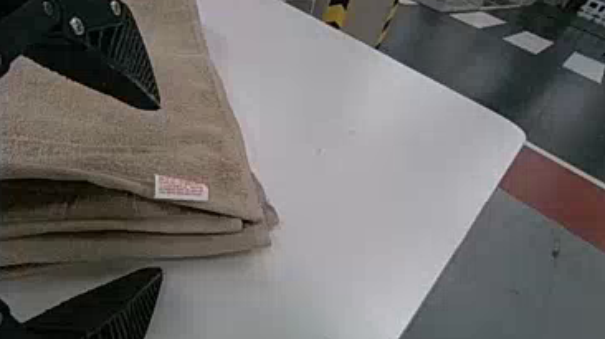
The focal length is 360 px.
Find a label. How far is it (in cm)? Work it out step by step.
Location: (182, 187)
Edges: (155, 186), (209, 192)
Span in pixels = sqrt((209 - 155)^2 + (192 - 186)^2) = 54 px
Actual span ≈ 3.0 cm
Distance from the camera = focal length * actual span / span in pixels = 360 * 3.0 / 54 = 20.0 cm
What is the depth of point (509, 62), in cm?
456.8
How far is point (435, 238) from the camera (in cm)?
27.4
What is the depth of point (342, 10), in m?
2.293
